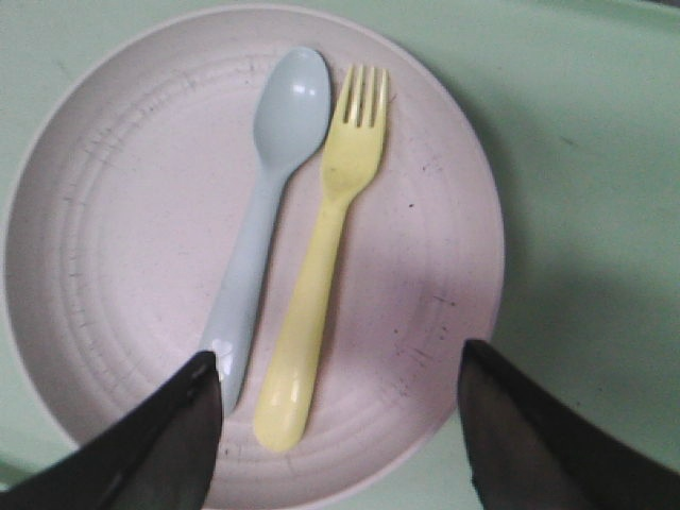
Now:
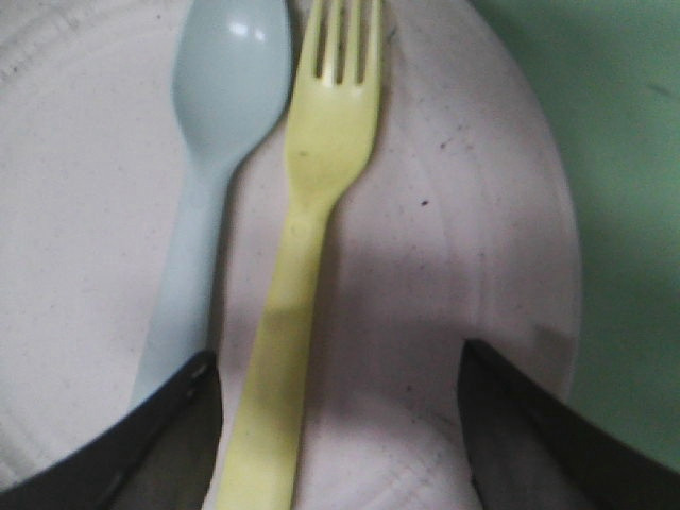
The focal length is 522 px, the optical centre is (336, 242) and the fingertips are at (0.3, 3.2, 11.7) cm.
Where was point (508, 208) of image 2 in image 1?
[464, 209]
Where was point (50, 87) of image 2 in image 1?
[172, 121]
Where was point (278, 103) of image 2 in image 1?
[319, 137]
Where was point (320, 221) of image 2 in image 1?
[341, 212]
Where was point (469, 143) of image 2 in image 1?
[440, 167]
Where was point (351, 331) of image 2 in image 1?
[357, 289]
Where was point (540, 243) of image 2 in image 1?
[482, 233]
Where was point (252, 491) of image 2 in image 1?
[284, 394]
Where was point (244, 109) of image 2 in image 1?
[298, 139]
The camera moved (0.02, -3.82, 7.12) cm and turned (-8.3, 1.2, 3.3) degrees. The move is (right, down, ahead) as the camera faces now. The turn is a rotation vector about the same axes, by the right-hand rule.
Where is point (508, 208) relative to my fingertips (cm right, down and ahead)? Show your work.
Same point in image 1: (464, 209)
Lens distortion: small
With the camera's turn undone = (464, 209) rotated by (8.3, -1.2, -3.3) degrees = (451, 125)
Shift in y = 125 - 208 = -83 px
Pixels from centre = 125 - 242 = -117 px
Depth = (focal length * move down - pixels from centre * move ahead) / shift = (522 * (-3.82) - (-117) * 7.12) / (-83) = (-1994.04 - (-833.04)) / (-83) = -1161 / (-83) = 14.0 cm
Right of the camera = (x - centre x) * depth / focal length = (508 - 336) * 14.0 / 522 = 4.6 cm
Down from the camera = (y - centre y) * depth / focal length = (208 - 242) * 14.0 / 522 = -0.9 cm
From the fingertips = (right, down, depth) - fingertips = (4.6, -0.9, 14.0) - (0.3, 3.2, 11.7) = (4.3, -4.1, 2.3) cm
Between the fingers? no
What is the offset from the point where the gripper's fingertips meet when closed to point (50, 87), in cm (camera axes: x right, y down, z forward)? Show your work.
Same point in image 1: (172, 121)
Lens distortion: small
With the camera's turn undone = (172, 121) rotated by (8.3, -1.2, -3.3) degrees = (143, 47)
Shift in x = 143 - 50 = 93 px
Pixels from centre = 143 - 336 = -193 px
Depth = (focal length * move right - pixels from centre * move ahead) / shift = (522 * 0.02 - (-193) * 7.12) / 93 = (10.44 - (-1374.16)) / 93 = 1384.6 / 93 = 14.9 cm
Right of the camera = (x - centre x) * depth / focal length = (50 - 336) * 14.9 / 522 = -8.2 cm
Down from the camera = (y - centre y) * depth / focal length = (87 - 242) * 14.9 / 522 = -4.4 cm
From the fingertips = (right, down, depth) - fingertips = (-8.2, -4.4, 14.9) - (0.3, 3.2, 11.7) = (-8.5, -7.6, 3.2) cm
Between the fingers? no
